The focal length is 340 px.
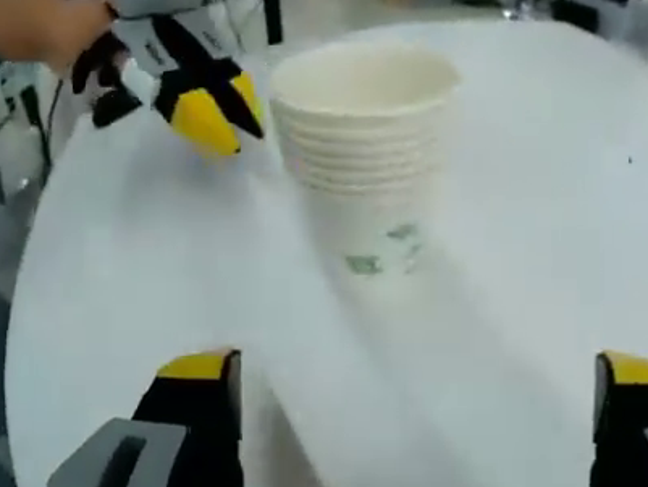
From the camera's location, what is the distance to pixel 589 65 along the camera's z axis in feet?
1.35

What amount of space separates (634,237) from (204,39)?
1.190 feet

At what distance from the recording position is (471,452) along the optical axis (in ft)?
0.40

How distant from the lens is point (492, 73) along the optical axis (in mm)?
376

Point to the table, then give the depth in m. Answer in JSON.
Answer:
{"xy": [558, 345], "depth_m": 0.145}

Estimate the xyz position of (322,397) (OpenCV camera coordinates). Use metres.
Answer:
(-0.004, 0.073, 0.153)

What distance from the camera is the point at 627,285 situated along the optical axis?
0.15 meters

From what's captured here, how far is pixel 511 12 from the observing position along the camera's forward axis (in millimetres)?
3706

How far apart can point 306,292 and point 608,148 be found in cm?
32.1

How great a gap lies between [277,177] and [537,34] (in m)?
0.69

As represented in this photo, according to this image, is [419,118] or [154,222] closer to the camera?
[419,118]

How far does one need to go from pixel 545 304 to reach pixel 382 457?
0.12 m

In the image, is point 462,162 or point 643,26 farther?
point 643,26

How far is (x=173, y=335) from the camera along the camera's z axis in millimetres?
185

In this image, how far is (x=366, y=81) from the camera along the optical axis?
0.14m

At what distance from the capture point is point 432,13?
3.73m

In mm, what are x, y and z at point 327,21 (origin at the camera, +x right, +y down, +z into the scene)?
(-110, -2713, 3639)

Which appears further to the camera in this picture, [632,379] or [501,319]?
[501,319]
